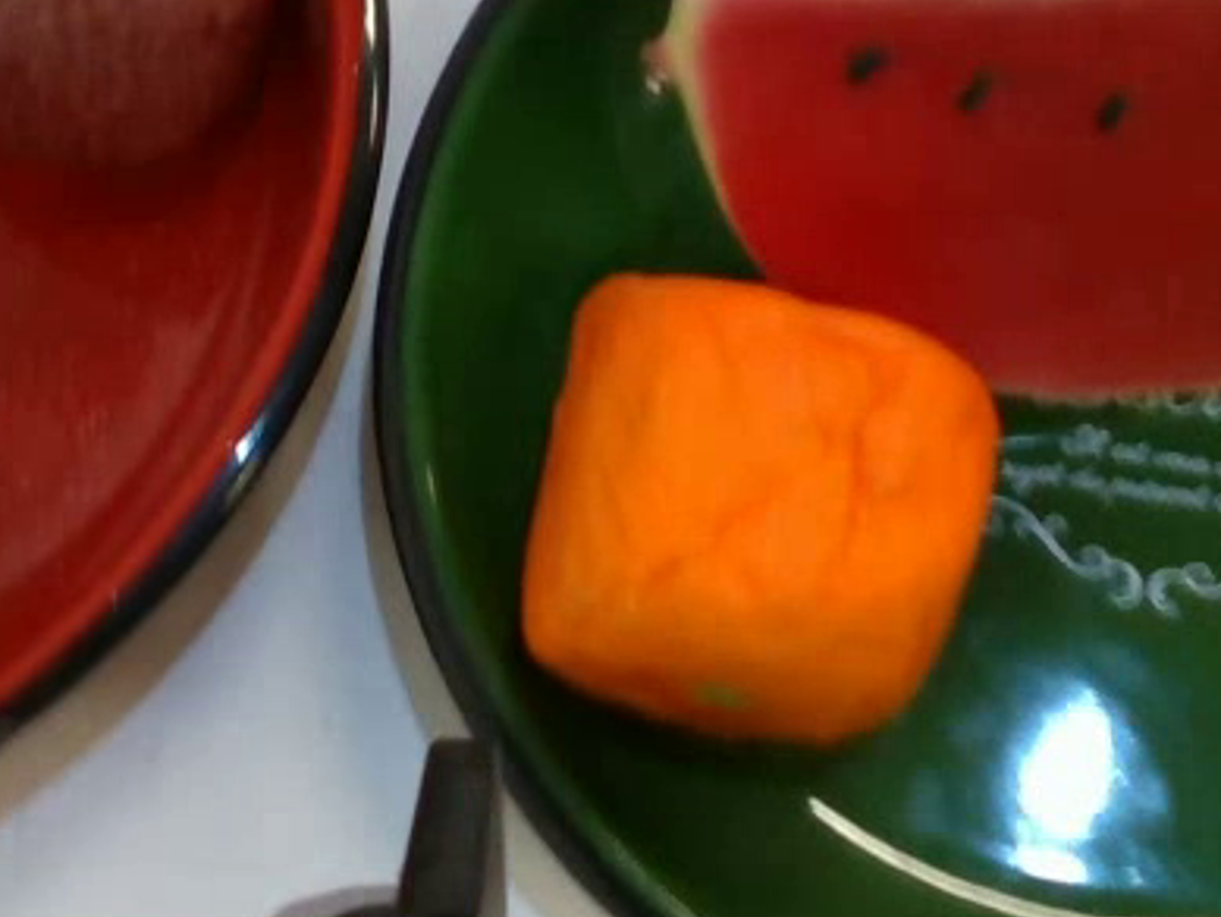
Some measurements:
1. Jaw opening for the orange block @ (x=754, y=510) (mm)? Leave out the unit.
57
